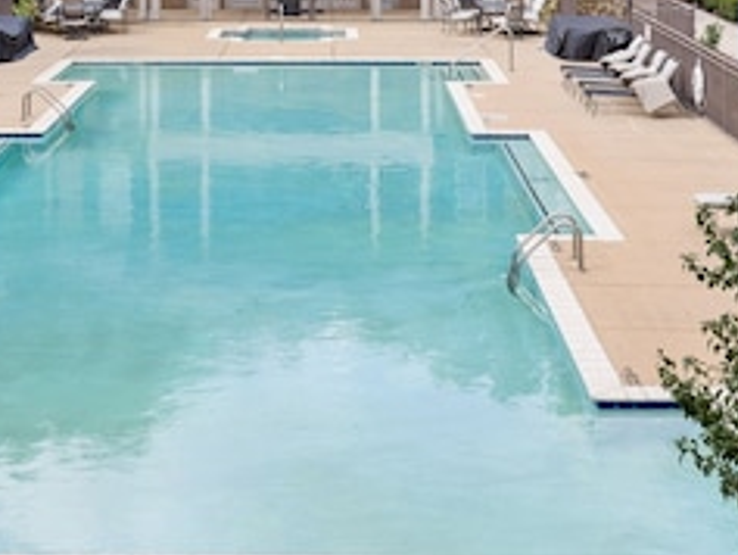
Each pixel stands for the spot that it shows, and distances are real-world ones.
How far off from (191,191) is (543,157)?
4.84m

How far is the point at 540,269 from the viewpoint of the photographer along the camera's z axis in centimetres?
2277

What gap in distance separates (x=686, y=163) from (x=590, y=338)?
35.3ft

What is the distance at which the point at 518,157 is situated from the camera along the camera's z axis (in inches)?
1246

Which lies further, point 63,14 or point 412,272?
point 63,14

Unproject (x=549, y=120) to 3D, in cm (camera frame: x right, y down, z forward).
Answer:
(269, -234, 3507)

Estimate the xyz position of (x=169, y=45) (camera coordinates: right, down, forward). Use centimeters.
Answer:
(-418, -486, 4908)

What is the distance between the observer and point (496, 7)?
52.1 meters

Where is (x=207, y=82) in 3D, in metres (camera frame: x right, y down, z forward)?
(-2.95, -3.55, 42.75)

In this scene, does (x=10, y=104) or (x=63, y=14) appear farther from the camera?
(x=63, y=14)

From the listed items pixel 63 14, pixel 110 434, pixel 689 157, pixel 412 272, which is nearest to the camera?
pixel 110 434

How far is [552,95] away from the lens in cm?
3859

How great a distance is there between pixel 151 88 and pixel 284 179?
1144 centimetres

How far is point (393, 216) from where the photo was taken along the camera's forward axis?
90.8ft

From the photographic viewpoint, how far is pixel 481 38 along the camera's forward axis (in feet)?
164

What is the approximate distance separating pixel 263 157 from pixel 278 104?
6.61 meters

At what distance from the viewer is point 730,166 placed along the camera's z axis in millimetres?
29625

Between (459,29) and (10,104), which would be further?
(459,29)

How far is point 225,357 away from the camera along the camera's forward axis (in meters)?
20.4

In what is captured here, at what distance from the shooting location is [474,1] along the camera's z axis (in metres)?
56.3

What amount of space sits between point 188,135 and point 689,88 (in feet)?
25.1

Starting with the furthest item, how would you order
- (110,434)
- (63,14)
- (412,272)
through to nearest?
(63,14)
(412,272)
(110,434)

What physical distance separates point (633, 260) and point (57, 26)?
30.0 m
